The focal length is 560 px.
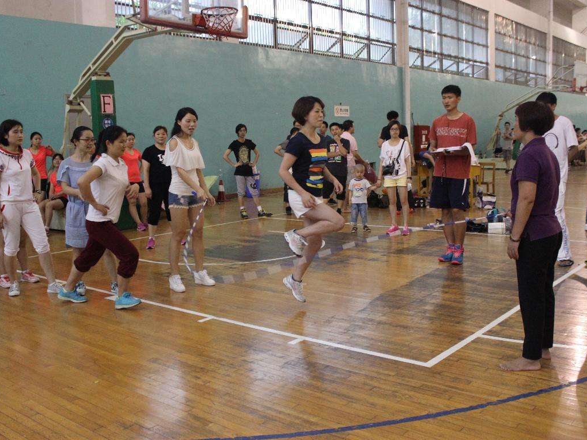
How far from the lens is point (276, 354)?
3.88 metres

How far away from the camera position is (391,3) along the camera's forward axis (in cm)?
2017

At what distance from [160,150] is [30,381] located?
16.1 ft

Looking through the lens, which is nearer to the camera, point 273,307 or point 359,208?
point 273,307

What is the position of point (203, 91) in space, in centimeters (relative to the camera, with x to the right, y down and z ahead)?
(-230, -328, 1436)

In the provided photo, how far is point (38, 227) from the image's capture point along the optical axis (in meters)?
5.67

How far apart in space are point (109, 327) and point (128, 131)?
8998 millimetres

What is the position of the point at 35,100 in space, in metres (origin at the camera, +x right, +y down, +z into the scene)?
(-5.15, -2.38, 11.17)

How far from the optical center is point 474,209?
1107 centimetres

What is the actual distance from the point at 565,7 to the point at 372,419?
119 ft

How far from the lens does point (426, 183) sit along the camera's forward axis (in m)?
12.7

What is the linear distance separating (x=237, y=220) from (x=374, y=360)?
290 inches

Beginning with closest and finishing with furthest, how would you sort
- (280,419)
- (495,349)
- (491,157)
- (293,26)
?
(280,419)
(495,349)
(293,26)
(491,157)

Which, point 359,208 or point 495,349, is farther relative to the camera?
point 359,208

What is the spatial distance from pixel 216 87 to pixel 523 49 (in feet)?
65.1

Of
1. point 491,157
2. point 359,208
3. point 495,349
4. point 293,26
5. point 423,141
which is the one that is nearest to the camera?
point 495,349

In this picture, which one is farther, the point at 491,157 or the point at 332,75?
the point at 491,157

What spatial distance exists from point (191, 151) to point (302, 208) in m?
1.38

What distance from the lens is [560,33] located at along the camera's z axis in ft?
102

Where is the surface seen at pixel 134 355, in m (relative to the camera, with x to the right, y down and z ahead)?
(-1.12, 0.96, 3.96)

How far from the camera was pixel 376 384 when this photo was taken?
3.34m

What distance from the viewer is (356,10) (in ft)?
61.7

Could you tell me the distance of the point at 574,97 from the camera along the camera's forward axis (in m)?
33.0
